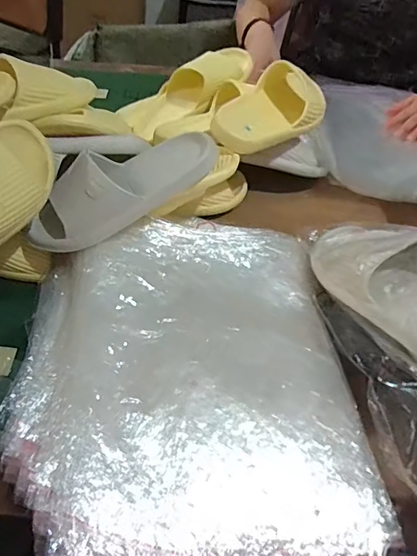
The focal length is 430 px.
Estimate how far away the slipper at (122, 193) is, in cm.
56.1
